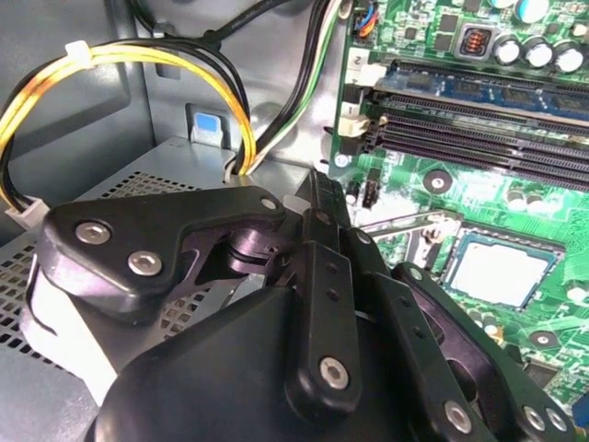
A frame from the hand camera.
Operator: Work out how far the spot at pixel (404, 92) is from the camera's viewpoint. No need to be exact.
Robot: Its depth is about 11 cm.
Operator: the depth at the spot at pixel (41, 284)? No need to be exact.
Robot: Somewhere near 7 cm.
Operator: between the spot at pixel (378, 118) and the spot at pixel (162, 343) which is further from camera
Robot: Probably the spot at pixel (378, 118).
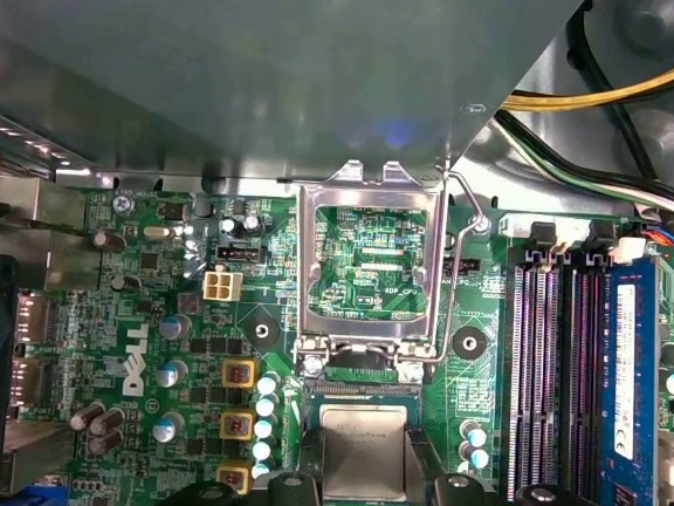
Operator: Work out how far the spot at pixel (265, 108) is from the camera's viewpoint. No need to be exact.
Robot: Its depth is about 11 cm.
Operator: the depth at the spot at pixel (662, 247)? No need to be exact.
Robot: Somewhere near 17 cm.
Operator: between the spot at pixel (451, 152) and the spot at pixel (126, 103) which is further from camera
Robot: Probably the spot at pixel (451, 152).
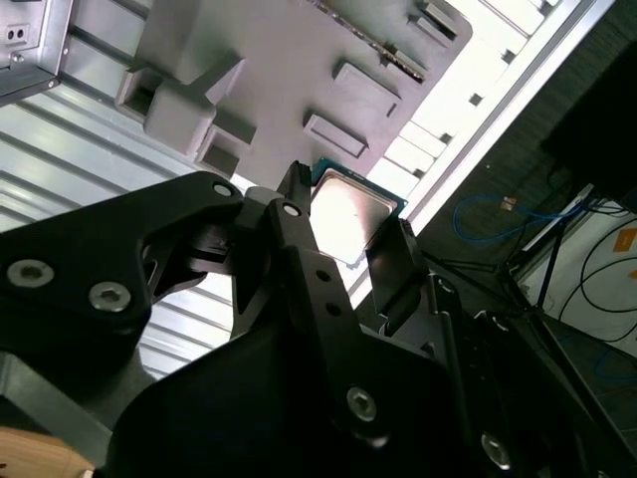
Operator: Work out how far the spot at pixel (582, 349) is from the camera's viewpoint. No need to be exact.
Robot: Its depth is about 169 cm.
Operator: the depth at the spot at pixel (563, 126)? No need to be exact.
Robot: Somewhere near 120 cm.
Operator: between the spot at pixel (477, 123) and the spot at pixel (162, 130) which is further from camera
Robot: Probably the spot at pixel (477, 123).
